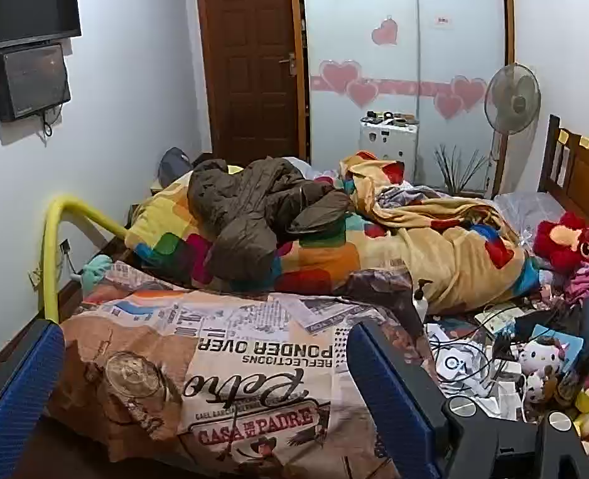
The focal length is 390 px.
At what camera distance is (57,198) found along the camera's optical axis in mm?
1566

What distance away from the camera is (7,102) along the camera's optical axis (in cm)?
112.5

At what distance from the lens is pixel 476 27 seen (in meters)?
2.179

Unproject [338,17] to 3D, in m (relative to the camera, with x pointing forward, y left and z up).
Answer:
(2.280, -0.364, 1.450)

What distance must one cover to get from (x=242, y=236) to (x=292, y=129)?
243.0cm

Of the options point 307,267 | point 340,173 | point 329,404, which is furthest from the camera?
point 340,173

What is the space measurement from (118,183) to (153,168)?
1.566 ft

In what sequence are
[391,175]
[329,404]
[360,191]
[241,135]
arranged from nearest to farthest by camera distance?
[329,404], [360,191], [391,175], [241,135]

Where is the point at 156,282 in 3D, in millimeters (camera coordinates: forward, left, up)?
(1235, 457, -148)

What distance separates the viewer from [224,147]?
3.491 meters

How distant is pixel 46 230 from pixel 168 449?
1.217 meters

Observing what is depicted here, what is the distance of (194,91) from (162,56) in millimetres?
670

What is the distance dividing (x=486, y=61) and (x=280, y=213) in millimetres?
2129

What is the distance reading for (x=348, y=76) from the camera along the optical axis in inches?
97.13

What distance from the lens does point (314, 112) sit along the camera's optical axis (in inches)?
103.02

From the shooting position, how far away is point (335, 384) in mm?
828

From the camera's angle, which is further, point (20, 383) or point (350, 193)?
point (350, 193)

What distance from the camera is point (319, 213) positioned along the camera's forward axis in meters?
1.211

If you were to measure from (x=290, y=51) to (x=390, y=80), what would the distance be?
0.994 metres

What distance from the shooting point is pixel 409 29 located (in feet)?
7.410

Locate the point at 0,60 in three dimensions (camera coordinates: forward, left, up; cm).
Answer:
(104.1, 107.6, 69.6)

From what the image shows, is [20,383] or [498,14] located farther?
[498,14]

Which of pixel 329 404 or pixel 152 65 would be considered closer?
pixel 329 404
